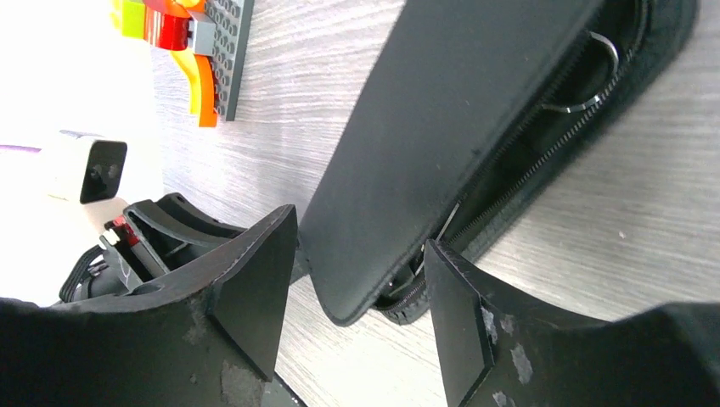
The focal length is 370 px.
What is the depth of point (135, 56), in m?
0.620
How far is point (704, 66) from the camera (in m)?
0.115
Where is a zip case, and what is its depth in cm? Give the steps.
Location: (433, 184)
Opposite edges: (389, 37), (542, 188)
Span in the image = √((542 - 389)² + (188 - 37)²) = 215 px
Physical span ≈ 10.1 cm
Depth = focal length · physical span / span in the image = 370 · 10.1 / 215 = 17.4 cm
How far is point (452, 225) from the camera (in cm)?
17.7
